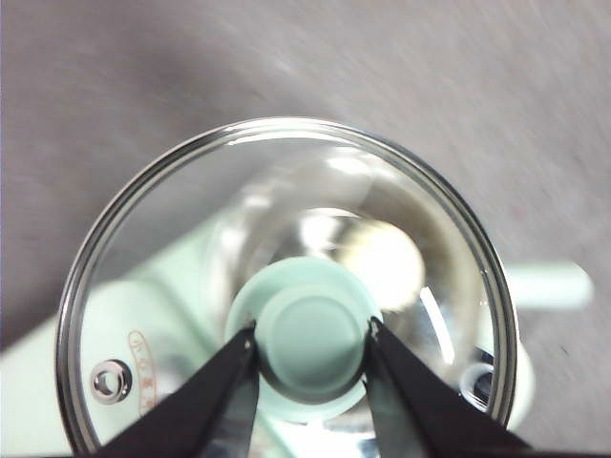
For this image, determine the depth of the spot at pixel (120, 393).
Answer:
around 0.152 m
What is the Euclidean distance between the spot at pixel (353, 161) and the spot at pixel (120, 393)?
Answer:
around 0.120 m
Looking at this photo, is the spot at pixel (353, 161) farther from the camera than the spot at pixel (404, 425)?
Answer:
yes
